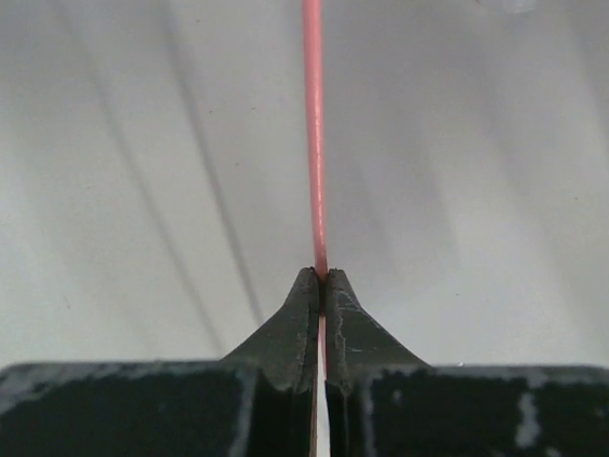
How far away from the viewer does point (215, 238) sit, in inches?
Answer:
9.6 in
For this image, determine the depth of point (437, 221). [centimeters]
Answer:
28.8 cm
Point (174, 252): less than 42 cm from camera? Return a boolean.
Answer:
True
